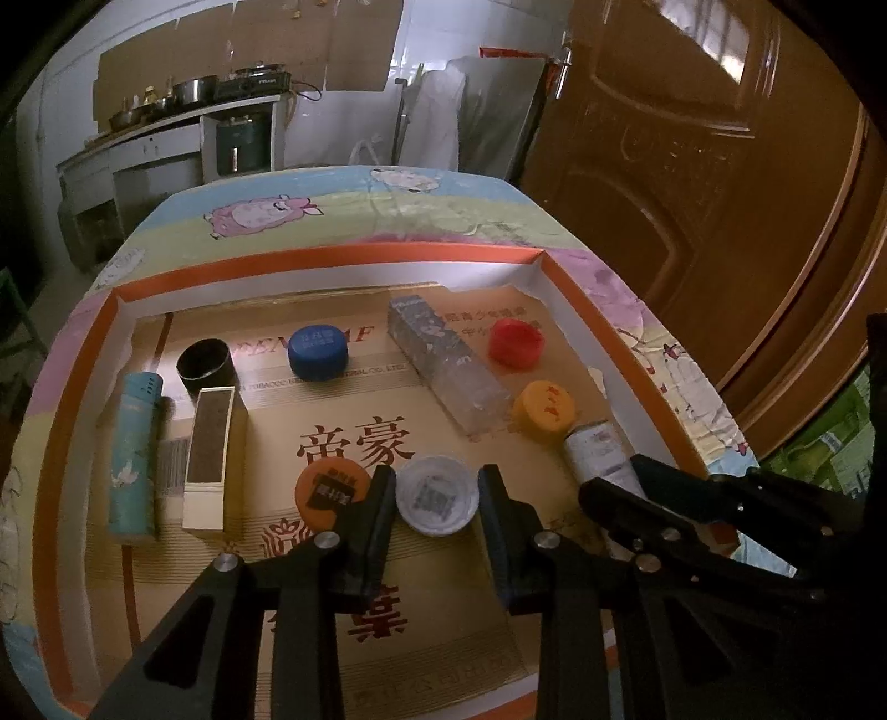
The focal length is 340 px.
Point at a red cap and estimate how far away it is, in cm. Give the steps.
Pixel: (516, 343)
Edges: (489, 338), (542, 353)
Size in pixels = sqrt((542 - 489)^2 + (353 - 338)^2) = 55 px
Physical size ≈ 3.0 cm
Distance from the camera = focal length * physical size / size in pixels = 340 * 3.0 / 55 = 18.5 cm
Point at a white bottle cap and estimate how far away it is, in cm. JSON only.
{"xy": [438, 502], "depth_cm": 12.5}
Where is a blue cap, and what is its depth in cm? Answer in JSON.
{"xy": [319, 352], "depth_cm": 15.1}
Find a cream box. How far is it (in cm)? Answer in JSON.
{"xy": [207, 456], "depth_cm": 10.1}
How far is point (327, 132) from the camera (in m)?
1.361
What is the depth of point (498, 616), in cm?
10.5
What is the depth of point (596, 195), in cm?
63.8
